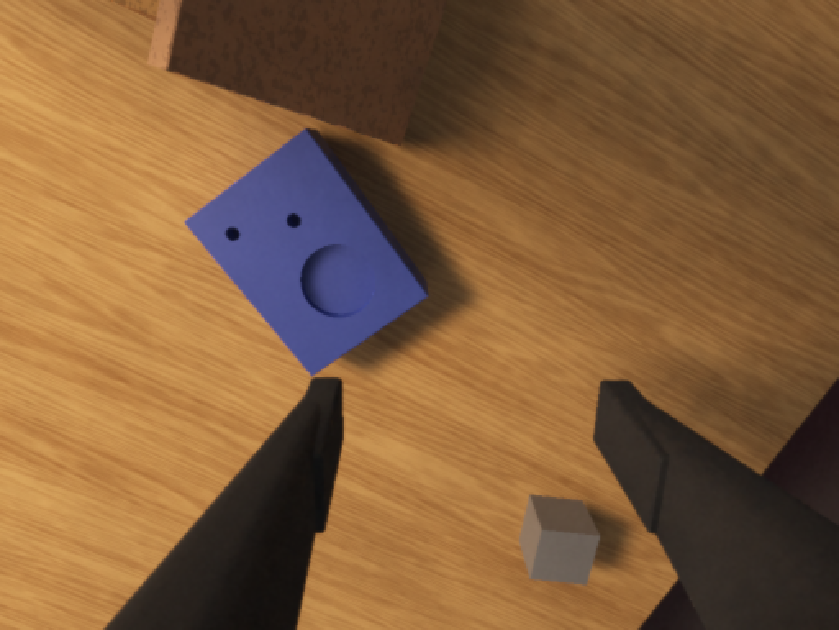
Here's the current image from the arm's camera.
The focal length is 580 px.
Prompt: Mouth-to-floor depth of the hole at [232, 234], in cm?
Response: 1

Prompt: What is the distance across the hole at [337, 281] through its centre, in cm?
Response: 3

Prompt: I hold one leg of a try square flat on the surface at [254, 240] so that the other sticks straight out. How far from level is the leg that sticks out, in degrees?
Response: 90

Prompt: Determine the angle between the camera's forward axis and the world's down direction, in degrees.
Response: 17

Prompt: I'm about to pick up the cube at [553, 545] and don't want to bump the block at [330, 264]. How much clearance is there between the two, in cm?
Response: 14

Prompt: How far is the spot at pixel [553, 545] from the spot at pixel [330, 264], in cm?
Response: 19

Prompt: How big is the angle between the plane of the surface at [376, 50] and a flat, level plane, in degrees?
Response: 57

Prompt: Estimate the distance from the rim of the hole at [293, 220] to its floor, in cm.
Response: 1

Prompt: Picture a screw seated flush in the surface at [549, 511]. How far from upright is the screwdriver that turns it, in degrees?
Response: 90

